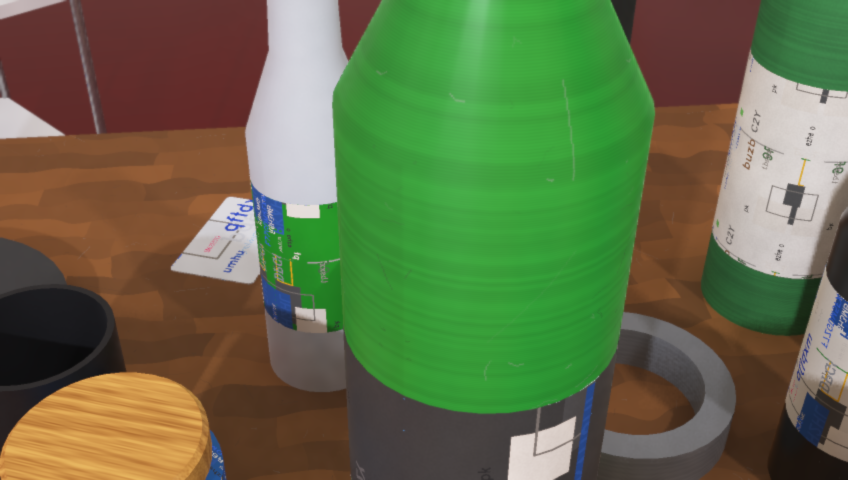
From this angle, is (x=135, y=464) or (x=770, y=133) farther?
(x=770, y=133)

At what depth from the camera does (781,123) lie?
18.90 inches

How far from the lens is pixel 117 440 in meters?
0.327

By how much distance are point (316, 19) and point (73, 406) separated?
0.594 ft

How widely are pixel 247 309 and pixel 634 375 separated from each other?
0.220m

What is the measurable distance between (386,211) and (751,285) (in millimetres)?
343

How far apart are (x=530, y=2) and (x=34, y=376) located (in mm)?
337

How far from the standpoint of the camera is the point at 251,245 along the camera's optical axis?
61.0 centimetres

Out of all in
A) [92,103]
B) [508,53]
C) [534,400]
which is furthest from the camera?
[92,103]

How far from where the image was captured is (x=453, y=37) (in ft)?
0.754

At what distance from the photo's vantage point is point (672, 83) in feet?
7.523

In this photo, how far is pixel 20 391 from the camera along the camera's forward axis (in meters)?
0.385

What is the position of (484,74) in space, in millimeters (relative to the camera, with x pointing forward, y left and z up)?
(229, -14, 39)

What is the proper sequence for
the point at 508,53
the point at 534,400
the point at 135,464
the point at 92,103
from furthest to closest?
the point at 92,103 > the point at 135,464 > the point at 534,400 > the point at 508,53

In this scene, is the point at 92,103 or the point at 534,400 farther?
the point at 92,103

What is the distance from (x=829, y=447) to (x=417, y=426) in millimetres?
221

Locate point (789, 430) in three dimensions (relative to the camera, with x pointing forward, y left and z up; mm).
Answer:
(436, -164, -85)

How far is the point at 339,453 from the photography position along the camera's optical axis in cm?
46.9

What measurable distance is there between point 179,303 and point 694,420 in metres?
0.293

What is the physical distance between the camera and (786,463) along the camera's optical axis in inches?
17.41

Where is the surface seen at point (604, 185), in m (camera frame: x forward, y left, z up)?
(0.243, -0.045, 0.014)

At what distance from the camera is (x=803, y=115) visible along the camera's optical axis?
0.471 m
